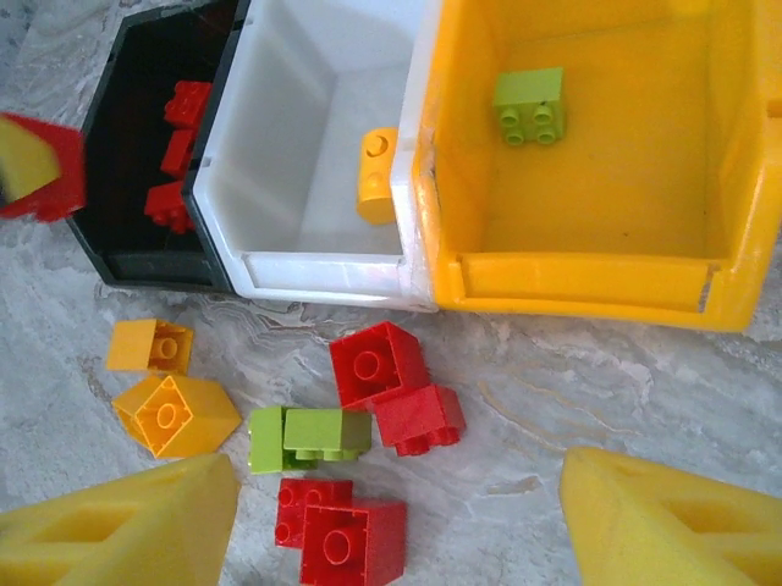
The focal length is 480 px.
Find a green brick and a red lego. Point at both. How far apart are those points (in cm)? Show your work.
Green brick: at (321, 434), depth ≈ 22.4 cm
Red lego: at (379, 360), depth ≈ 21.3 cm
Offset across the image ≈ 4.5 cm
Depth offset = 22.4 - 21.3 = 1.1 cm
Distance = √(offset across the image² + depth offset²) = √(4.5² + 1.1²) = 4.6 cm
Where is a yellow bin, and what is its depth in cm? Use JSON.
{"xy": [642, 219], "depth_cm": 22.0}
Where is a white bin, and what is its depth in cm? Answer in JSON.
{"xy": [319, 76], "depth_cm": 31.4}
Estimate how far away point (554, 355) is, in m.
0.22
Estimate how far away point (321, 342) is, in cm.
27.7
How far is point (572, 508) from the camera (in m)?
0.09
